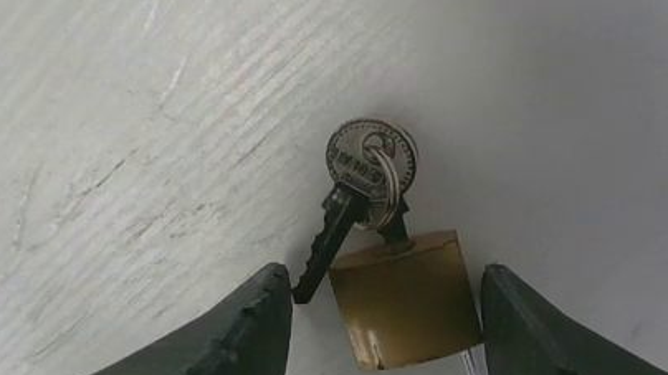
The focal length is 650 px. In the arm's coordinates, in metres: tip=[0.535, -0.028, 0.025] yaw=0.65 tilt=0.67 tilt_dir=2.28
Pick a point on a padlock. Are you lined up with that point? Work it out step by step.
Padlock: at (402, 293)
Where the gripper would land if lowered vertically: (386, 279)
Error right in the picture: about 0.004 m
Error up in the picture: about 0.000 m
Picture right, in the arm's axes = (cos(yaw), sin(yaw)) = (cos(0.65), sin(0.65)) = (0.796, 0.605)
Picture up, in the arm's axes = (-sin(yaw), cos(yaw)) = (-0.605, 0.796)
Move = error right * picture right + error up * picture up = 0.004 * (0.796, 0.605) + 0.000 * (-0.605, 0.796) = (0.003, 0.002) m
Target = tip + move = (0.535, -0.028) + (0.003, 0.002) = (0.538, -0.026) m
Distance to move = sqrt(0.003^2 + 0.002^2) = 0.004 m
Lined up (within 0.02 m)? 0.004 < 0.02, so yes
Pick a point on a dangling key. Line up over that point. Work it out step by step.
Dangling key: at (359, 177)
Where the gripper would land if lowered vertically: (386, 279)
Error right in the picture: about -0.006 m
Error up in the picture: about 0.025 m
Picture right, in the arm's axes = (cos(yaw), sin(yaw)) = (cos(0.65), sin(0.65)) = (0.796, 0.605)
Picture up, in the arm's axes = (-sin(yaw), cos(yaw)) = (-0.605, 0.796)
Move = error right * picture right + error up * picture up = -0.006 * (0.796, 0.605) + 0.025 * (-0.605, 0.796) = (-0.020, 0.016) m
Target = tip + move = (0.535, -0.028) + (-0.020, 0.016) = (0.515, -0.012) m
Distance to move = sqrt((-0.020)^2 + 0.016^2) = 0.026 m
Already lined up (within 0.02 m)? 0.026 >= 0.02, so no
